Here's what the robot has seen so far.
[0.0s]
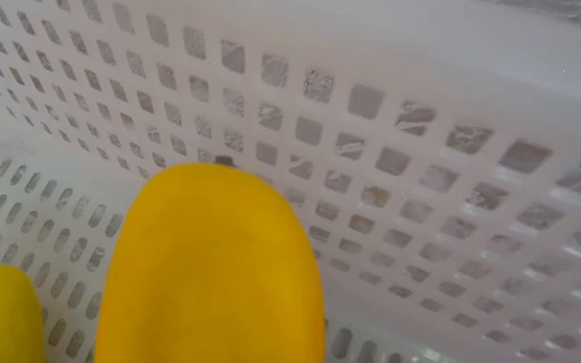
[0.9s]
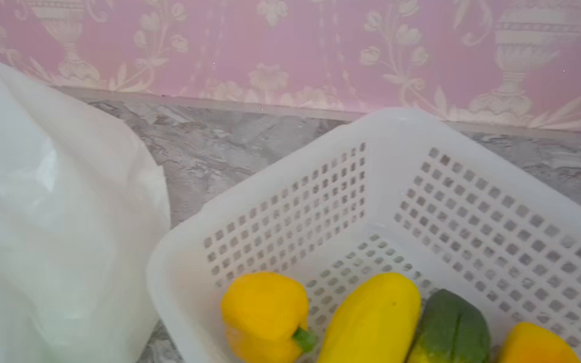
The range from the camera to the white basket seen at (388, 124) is 36.1 cm.
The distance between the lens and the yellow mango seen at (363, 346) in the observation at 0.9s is 28.3 cm.
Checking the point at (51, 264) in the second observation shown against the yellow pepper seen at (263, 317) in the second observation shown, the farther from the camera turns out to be the yellow pepper seen at (263, 317) in the second observation shown.
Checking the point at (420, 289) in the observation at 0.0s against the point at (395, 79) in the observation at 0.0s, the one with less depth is the point at (395, 79) in the observation at 0.0s.
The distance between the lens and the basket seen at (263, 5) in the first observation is 8.4 cm.
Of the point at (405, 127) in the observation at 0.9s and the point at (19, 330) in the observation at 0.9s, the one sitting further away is the point at (405, 127) in the observation at 0.9s.
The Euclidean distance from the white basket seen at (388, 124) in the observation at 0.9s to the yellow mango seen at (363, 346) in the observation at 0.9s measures 17.2 cm.
